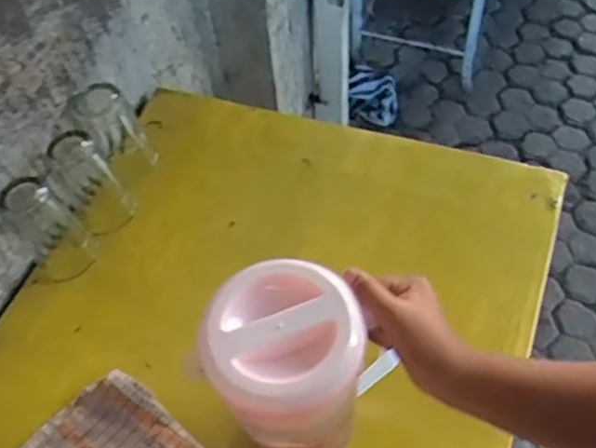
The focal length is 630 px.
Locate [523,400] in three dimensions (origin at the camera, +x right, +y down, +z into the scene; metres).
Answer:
(0.164, 0.128, 0.463)

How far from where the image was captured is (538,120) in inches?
81.11

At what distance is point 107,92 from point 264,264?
1.508 feet

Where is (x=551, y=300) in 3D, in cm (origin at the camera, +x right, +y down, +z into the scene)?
(66.0, 19.8, 165.0)

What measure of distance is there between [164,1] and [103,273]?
0.450 m

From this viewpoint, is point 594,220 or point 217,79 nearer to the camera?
point 217,79

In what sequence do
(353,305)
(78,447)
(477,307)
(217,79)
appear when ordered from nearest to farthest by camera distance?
(353,305), (78,447), (477,307), (217,79)

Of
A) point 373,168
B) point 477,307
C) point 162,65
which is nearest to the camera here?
point 477,307

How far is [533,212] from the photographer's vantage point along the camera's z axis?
2.590ft

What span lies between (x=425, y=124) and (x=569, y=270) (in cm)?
64.3

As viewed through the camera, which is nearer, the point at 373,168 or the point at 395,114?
the point at 373,168

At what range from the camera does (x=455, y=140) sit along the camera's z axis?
2.039m

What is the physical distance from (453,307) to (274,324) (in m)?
0.354

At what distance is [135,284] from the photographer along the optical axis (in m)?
0.789

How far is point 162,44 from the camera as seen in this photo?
1.017m

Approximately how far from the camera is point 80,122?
827 millimetres

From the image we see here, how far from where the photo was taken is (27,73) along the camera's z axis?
740 mm

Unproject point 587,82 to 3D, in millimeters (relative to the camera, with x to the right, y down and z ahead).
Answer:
(984, -481, 2157)

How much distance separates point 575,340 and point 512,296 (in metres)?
0.984

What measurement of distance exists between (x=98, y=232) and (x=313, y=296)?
1.441 feet

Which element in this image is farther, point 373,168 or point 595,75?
point 595,75

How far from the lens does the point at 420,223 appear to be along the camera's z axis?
798mm

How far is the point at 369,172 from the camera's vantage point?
2.759 ft
